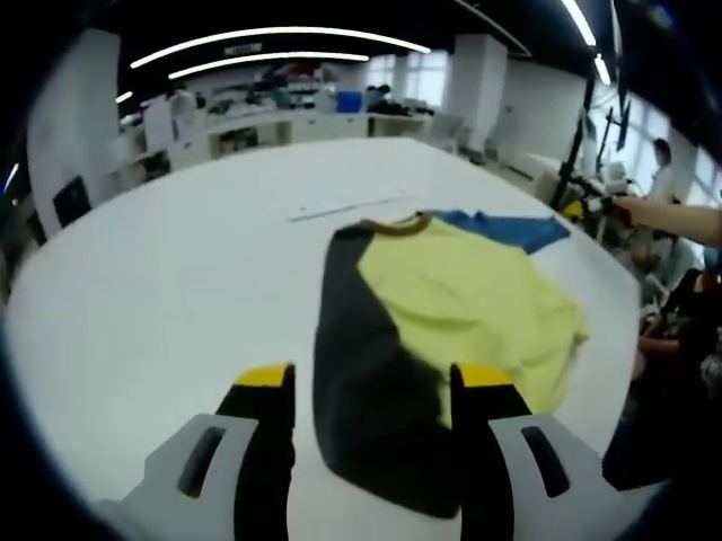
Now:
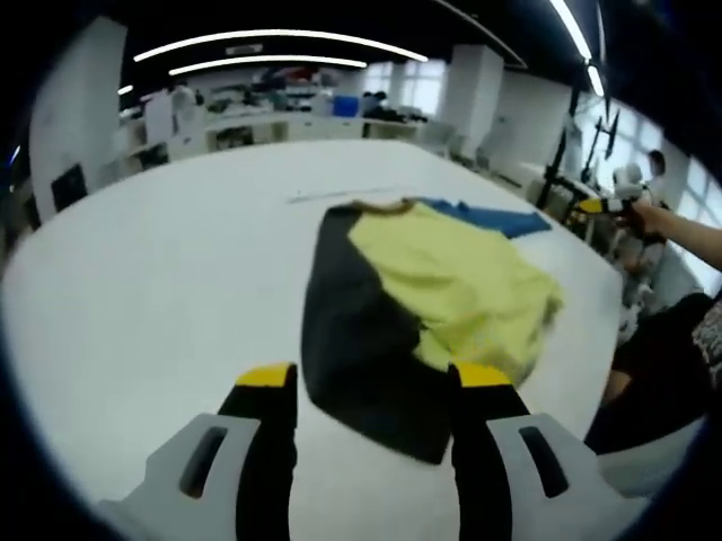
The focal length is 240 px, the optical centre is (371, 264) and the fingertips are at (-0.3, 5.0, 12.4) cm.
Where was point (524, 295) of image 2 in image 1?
[549, 329]
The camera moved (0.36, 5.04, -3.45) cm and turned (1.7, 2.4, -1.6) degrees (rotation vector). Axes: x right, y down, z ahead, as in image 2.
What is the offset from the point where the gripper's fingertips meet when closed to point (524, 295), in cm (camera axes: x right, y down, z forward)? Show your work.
Match in image 1: (549, 329)
Lens distortion: too large to triangulate
Depth by eye ≈ 25.0 cm
Right of the camera ≈ 18.8 cm
Down from the camera ≈ 3.8 cm
Offset = (right, down, depth) - fingertips = (18.8, 3.8, 25.0) - (-0.3, 5.0, 12.4) = (19.1, -1.2, 12.6) cm
Between the fingers? no
